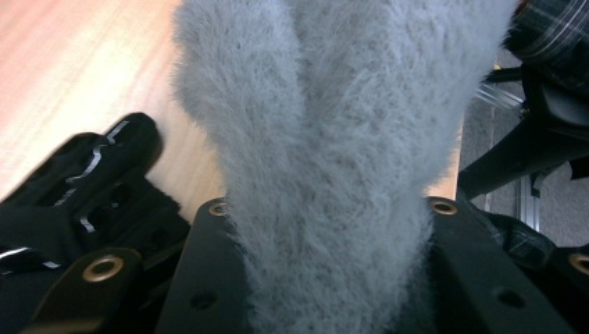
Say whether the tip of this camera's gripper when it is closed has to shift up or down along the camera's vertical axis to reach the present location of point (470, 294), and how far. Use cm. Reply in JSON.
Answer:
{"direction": "down", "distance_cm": 2.0}

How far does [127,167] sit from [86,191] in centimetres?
2.4

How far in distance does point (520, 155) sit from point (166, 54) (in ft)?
1.44

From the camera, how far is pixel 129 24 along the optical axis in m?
0.23

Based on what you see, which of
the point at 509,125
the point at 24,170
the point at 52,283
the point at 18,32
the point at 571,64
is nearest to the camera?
the point at 52,283

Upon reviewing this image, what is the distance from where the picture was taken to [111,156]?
175 millimetres

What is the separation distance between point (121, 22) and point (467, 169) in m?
0.51

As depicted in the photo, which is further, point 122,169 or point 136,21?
point 136,21

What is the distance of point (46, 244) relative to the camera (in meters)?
0.15

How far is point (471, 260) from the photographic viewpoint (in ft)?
0.20

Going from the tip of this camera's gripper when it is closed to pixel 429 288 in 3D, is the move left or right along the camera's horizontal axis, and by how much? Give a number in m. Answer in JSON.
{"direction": "right", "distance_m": 0.019}

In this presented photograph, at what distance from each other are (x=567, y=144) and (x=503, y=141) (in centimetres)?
8.0

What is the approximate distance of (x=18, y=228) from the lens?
15.4 cm

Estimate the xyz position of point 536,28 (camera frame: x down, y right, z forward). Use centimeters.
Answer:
(-11.4, 20.0, 24.7)

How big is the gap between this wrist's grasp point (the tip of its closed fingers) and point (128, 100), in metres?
0.16

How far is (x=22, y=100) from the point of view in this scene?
7.42 inches

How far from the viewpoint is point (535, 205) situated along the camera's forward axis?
119.7cm

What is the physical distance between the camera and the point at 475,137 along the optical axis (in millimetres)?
1286

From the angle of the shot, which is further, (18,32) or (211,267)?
(18,32)

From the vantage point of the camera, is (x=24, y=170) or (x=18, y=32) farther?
(x=18, y=32)

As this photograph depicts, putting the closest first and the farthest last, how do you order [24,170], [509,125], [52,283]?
[52,283] < [24,170] < [509,125]

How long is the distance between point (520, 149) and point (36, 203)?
1.632 feet

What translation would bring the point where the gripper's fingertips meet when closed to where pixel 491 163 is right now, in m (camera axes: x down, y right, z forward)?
(-0.008, 0.282, 0.334)

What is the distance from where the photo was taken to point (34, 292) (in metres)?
0.15

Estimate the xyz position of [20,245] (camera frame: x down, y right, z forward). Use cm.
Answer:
(4.0, -14.0, 15.2)

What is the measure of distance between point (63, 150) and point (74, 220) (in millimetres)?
44

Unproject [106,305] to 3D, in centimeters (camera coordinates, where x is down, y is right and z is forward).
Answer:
(2.4, -3.3, 5.2)
